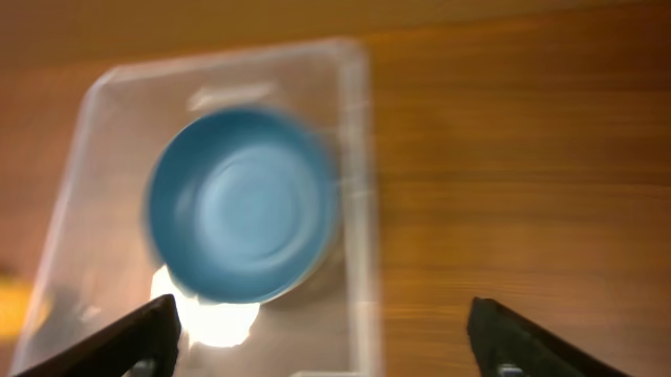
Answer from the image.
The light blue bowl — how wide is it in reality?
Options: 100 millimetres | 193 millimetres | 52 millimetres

193 millimetres

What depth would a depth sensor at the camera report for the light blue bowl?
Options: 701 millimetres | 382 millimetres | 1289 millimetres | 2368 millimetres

382 millimetres

